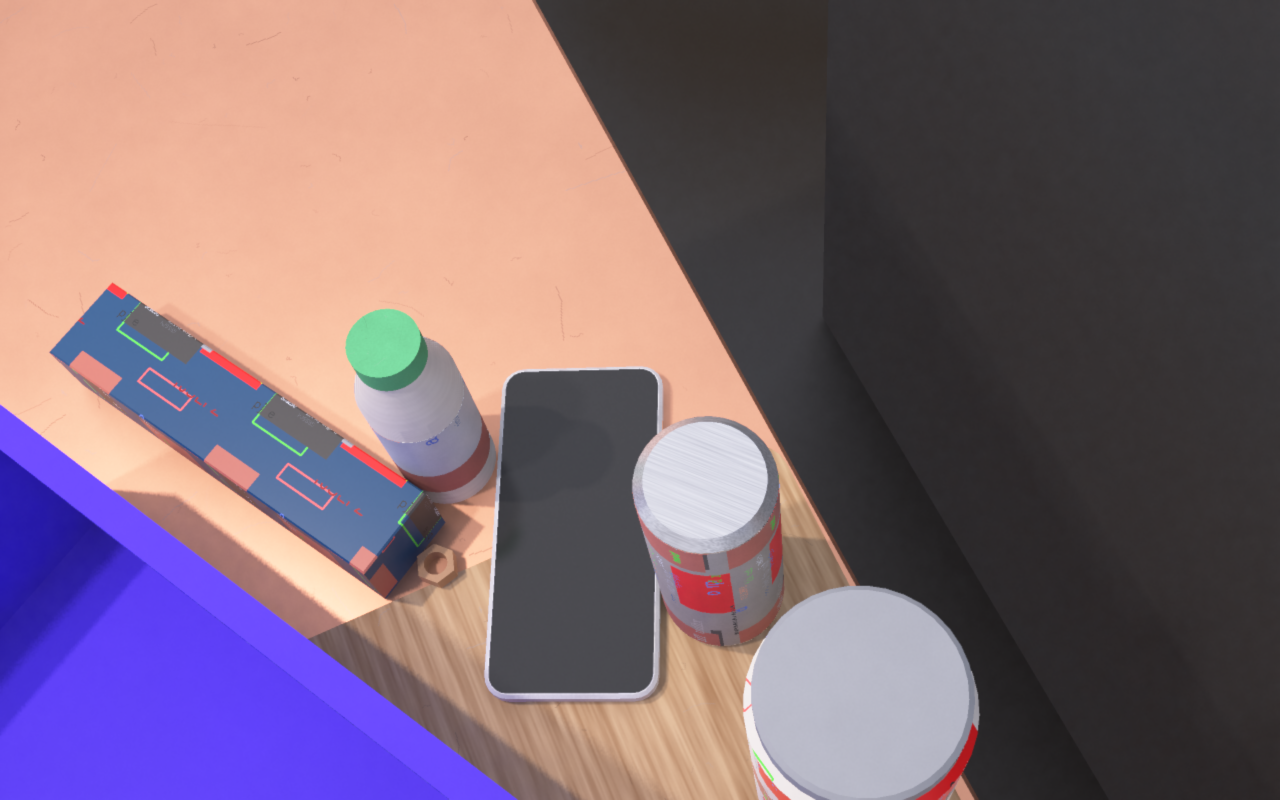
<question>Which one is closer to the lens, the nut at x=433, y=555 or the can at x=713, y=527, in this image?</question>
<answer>can</answer>
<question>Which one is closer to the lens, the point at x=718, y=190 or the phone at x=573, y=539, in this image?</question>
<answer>phone at x=573, y=539</answer>
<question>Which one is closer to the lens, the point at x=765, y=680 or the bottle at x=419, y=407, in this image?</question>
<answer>point at x=765, y=680</answer>
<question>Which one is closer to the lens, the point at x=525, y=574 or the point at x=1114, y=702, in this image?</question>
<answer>point at x=525, y=574</answer>
